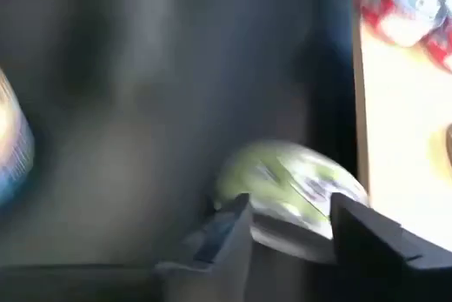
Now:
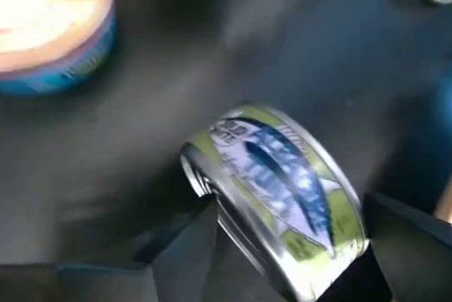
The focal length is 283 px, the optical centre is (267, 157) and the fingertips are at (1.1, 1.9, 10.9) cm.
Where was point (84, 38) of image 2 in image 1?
[12, 149]
